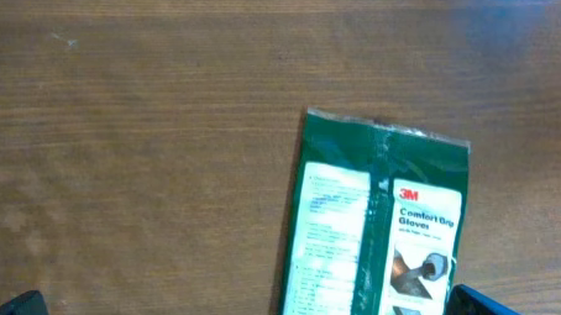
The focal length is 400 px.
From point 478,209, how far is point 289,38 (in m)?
0.214

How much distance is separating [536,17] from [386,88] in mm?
164

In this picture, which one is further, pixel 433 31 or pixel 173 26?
pixel 433 31

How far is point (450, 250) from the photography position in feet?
1.052

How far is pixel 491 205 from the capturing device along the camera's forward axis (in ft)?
1.145

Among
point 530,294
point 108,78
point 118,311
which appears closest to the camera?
point 118,311

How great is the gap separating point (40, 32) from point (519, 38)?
1.364 ft

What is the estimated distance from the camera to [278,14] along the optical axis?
34.8 centimetres

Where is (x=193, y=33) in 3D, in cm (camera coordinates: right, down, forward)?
(-7.3, -10.3, 33.2)

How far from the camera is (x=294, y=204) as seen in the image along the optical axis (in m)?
0.315

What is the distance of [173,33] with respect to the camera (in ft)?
1.081

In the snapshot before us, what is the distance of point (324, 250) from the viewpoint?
30.7 cm

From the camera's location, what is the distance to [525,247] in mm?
347

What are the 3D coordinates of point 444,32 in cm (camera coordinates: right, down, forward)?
(14.4, -11.1, 37.0)

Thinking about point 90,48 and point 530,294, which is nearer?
point 90,48

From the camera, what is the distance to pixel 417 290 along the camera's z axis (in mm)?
306

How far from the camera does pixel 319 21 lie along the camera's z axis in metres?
0.353

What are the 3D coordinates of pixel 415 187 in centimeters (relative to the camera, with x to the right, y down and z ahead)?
(10.6, 2.4, 32.6)

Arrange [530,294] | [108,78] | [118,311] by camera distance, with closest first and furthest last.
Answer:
[118,311]
[108,78]
[530,294]

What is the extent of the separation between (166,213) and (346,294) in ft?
0.493

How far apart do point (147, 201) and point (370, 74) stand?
213mm

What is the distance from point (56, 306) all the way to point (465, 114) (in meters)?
0.365
